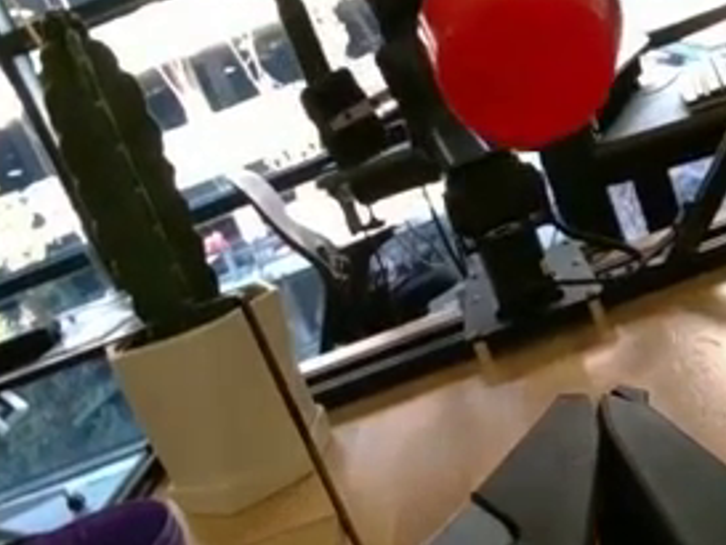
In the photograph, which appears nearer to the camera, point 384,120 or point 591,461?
point 591,461

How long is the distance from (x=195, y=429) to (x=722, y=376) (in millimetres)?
369

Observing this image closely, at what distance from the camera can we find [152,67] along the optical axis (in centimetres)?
320.8

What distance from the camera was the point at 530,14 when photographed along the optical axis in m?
0.536

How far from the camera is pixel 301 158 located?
3225 millimetres

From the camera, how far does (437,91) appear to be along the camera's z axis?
1.930ft

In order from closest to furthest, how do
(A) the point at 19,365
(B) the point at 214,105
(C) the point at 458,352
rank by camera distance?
(C) the point at 458,352, (A) the point at 19,365, (B) the point at 214,105

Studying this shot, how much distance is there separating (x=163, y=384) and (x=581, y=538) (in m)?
0.593

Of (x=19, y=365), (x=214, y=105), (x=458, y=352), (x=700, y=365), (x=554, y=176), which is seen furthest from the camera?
(x=214, y=105)

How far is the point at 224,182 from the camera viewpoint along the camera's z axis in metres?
3.295

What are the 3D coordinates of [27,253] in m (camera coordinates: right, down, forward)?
(-1.189, -0.066, 3.376)

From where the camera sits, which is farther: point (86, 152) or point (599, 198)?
point (599, 198)

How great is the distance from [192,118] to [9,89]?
2.025 feet

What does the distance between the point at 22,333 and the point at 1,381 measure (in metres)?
0.211

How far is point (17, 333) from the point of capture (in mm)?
2189

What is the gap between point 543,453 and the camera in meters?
0.081

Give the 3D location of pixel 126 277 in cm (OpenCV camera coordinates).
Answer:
(-16.6, 0.4, 65.8)

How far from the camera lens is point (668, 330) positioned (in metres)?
0.646

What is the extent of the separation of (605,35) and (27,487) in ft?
10.734

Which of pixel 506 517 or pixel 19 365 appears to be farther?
pixel 19 365

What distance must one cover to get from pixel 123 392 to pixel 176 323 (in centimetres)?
6.4

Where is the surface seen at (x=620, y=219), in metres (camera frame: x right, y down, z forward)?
(0.360, -0.074, 1.161)

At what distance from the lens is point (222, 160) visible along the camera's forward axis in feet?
10.750
